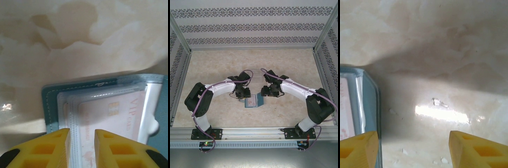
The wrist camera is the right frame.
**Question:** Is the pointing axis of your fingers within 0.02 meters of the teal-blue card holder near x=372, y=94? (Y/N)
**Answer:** N

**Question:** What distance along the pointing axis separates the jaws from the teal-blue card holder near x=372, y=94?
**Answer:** 61 millimeters

